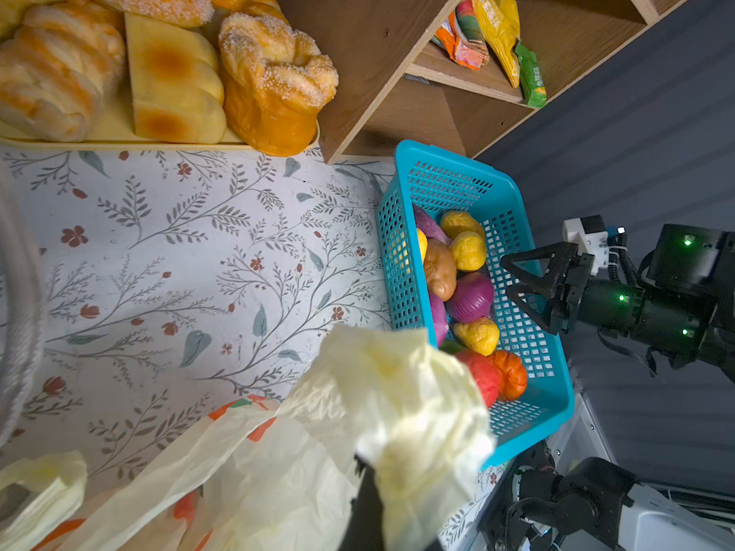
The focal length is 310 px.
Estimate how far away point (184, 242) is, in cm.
30.1
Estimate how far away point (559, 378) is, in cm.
45.8
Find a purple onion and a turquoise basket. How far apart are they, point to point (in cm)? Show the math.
Purple onion: pixel (468, 305), depth ≈ 45.7 cm
Turquoise basket: pixel (441, 180), depth ≈ 45.0 cm
Difference in the image plane ≈ 17.5 cm
Depth difference = 45.7 − 45.0 = 0.7 cm
Total distance = √(difference in the image plane² + depth difference²) = √(17.5² + 0.7²) = 17.5 cm
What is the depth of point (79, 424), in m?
0.23
